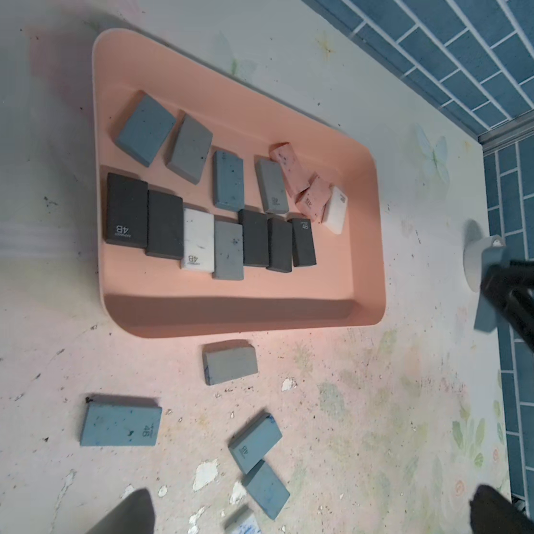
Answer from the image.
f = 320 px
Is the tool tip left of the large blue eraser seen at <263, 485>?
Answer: no
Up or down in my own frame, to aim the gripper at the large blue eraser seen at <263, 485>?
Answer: down
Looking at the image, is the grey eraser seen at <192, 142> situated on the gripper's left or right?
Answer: left
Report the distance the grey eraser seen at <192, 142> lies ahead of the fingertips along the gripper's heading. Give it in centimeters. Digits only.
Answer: 22
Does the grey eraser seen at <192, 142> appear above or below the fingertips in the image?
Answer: above
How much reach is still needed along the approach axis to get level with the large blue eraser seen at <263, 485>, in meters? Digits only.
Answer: 0.12
